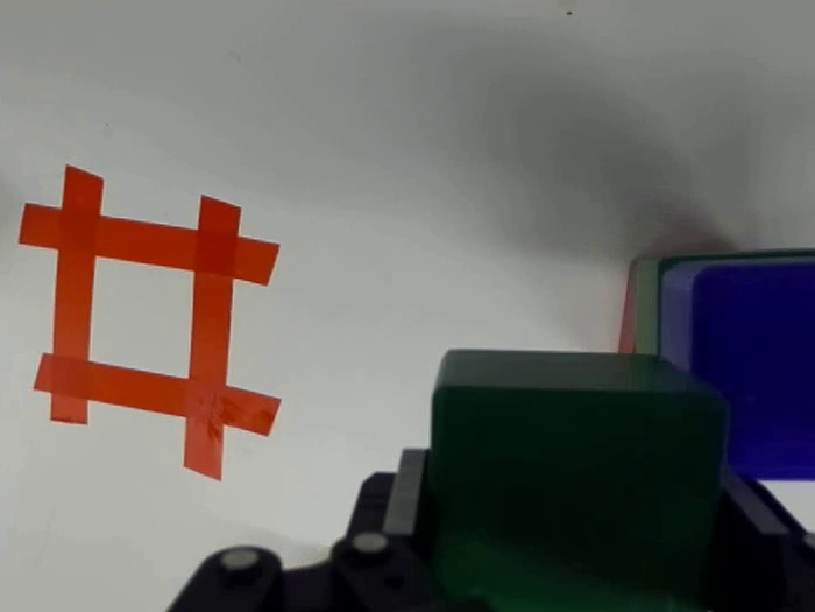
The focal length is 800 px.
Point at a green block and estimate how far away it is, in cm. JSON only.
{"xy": [579, 436], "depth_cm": 14.1}
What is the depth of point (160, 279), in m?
0.353
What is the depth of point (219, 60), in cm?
33.0
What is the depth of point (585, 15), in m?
0.304
